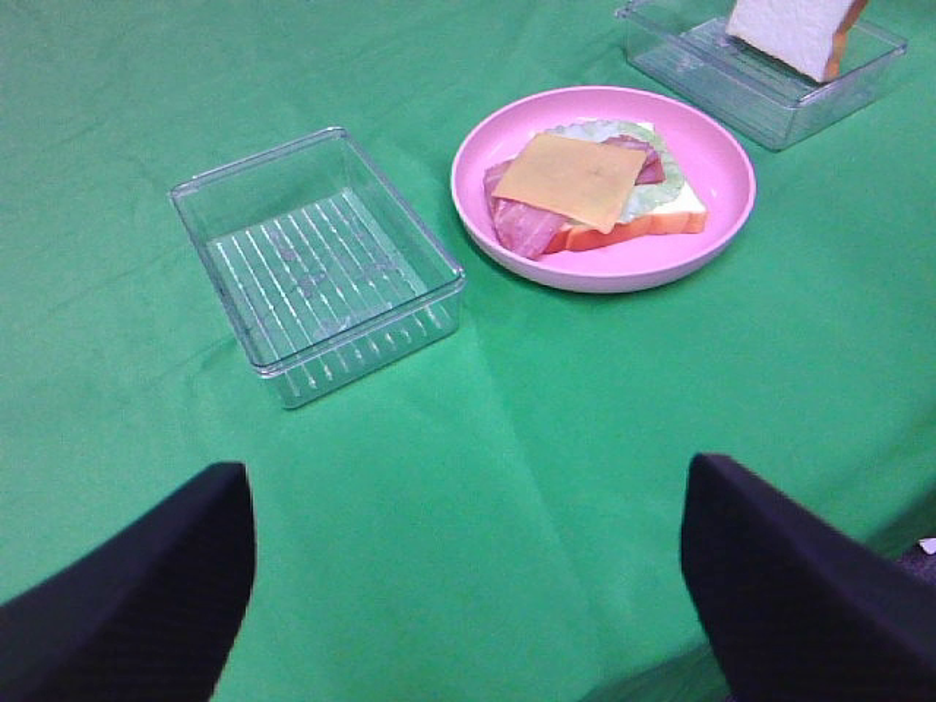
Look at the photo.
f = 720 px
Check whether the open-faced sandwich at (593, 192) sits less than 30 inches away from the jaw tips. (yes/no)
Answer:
yes
